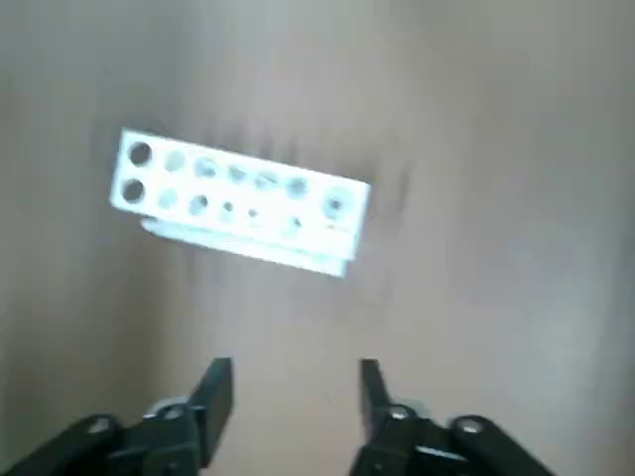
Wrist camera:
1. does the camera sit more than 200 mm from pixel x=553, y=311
yes
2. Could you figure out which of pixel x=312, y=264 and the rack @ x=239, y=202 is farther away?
pixel x=312, y=264
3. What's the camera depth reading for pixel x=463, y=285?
424 mm
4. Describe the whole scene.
A white, rectangular rack-like object with two rows of round holes sits at a slight tilt on a plain, brownish-grey surface. Two black gripper fingers reach in from the bottom edge of the photo. The rest of the surface is empty, with soft reflections and shadows across it.
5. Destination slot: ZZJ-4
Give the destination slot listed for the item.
ZZJ-4
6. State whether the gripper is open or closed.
The gripper is open.
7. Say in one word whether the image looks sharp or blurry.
Blurry
